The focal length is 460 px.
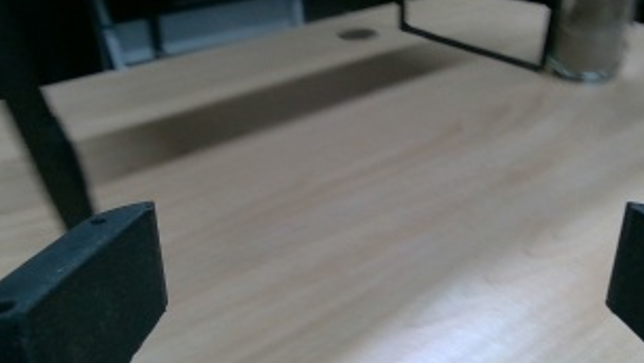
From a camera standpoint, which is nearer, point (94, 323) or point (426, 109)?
point (94, 323)

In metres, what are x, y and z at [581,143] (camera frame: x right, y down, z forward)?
(0.234, -0.034, 0.407)

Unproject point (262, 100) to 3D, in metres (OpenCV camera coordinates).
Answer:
(-0.067, -0.091, 0.529)

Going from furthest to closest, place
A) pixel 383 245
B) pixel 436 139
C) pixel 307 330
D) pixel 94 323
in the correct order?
pixel 436 139, pixel 383 245, pixel 307 330, pixel 94 323

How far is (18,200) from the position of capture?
390 millimetres

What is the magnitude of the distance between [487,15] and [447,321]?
0.625 m

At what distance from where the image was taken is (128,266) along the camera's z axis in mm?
82

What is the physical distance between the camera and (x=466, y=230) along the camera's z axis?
1.049 ft

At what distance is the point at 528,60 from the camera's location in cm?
56.0

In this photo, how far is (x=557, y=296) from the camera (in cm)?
26.5

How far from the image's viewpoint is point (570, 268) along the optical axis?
0.927ft

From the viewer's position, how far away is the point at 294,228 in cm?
33.4

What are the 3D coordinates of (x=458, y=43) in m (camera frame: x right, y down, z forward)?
(0.187, -0.190, 0.631)

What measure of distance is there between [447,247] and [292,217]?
0.114m

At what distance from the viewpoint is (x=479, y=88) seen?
52.1 cm

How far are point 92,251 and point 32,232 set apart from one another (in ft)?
1.096

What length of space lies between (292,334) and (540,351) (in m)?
0.133

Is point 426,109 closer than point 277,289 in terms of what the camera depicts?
No

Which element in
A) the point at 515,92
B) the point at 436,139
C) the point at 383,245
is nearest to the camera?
the point at 383,245

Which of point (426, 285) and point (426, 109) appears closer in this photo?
point (426, 285)

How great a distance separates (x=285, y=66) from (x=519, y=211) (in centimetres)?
38.5

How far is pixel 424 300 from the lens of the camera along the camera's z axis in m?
0.270

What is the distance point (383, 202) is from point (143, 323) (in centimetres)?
27.7
